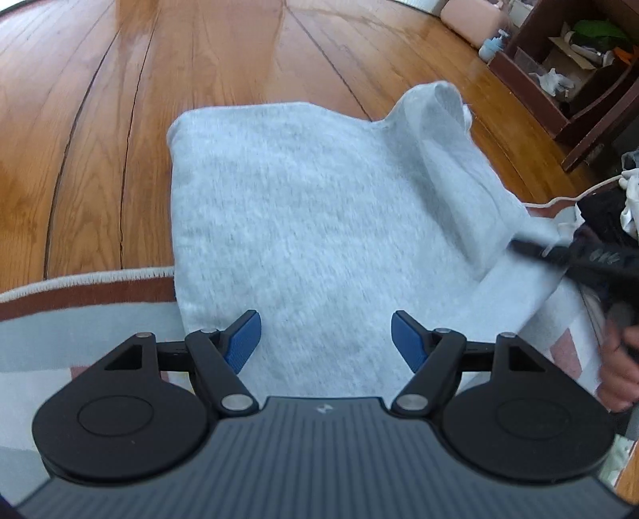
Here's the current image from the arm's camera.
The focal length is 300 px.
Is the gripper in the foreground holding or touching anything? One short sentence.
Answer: The jaws in the foreground are open and don't appear to be holding anything.
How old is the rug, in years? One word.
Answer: Unknown
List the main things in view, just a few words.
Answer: gray cloth, striped rug, wood floor, gripper, hand, dark red-brown storage unit
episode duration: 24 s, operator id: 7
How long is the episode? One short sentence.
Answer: The episode is 24 s long.
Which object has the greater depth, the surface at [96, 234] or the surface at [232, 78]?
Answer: The surface at [232, 78]
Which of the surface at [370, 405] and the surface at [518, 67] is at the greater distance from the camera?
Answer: The surface at [518, 67]
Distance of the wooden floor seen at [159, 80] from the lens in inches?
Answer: 10 in
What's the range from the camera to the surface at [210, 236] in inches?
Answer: 7 in
